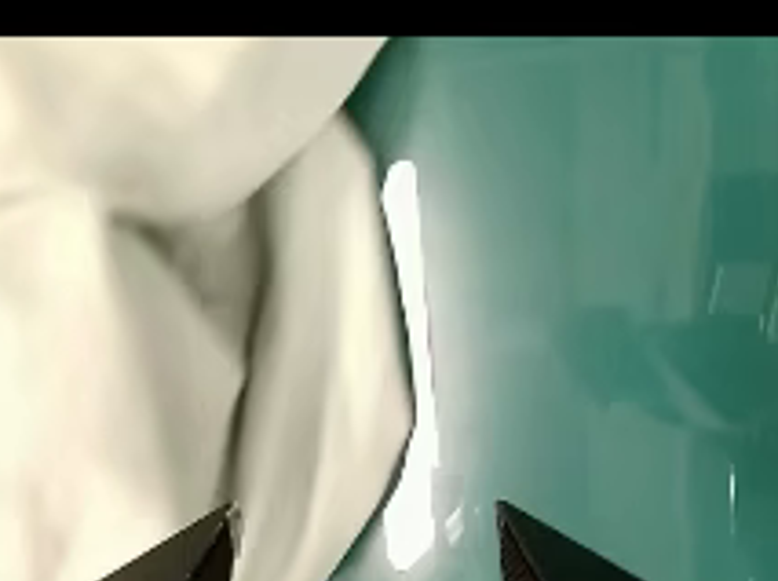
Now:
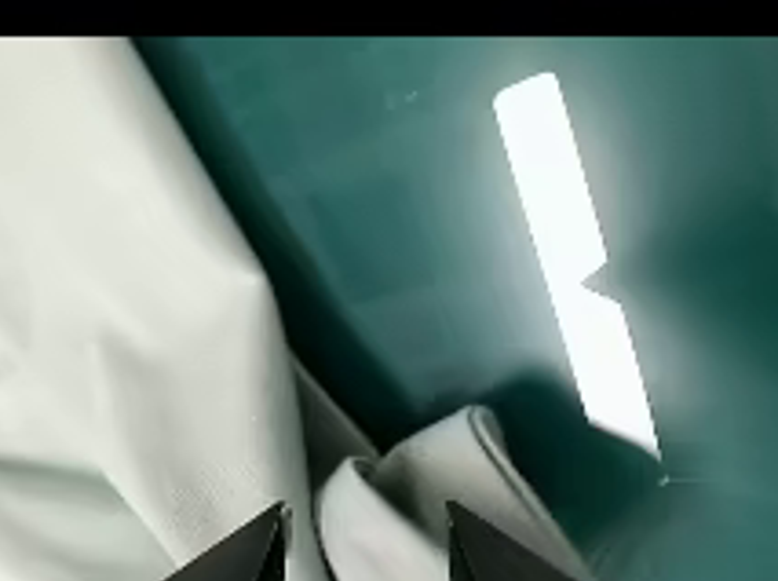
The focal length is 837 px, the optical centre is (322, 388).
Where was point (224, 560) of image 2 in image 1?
on the gripper
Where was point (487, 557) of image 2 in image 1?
on the gripper
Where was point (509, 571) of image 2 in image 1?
on the gripper
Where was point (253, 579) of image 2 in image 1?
on the gripper
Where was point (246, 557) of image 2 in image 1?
on the gripper
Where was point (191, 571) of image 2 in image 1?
on the gripper
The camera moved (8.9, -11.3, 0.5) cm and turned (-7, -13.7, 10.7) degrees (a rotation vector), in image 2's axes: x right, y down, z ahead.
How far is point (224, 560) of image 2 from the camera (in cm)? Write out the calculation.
Match in image 1: it moves with the camera, so can't triangulate
Depth by eye: about 16.2 cm
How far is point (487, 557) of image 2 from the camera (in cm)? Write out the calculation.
Match in image 1: it moves with the camera, so can't triangulate
Depth by eye: about 16.1 cm
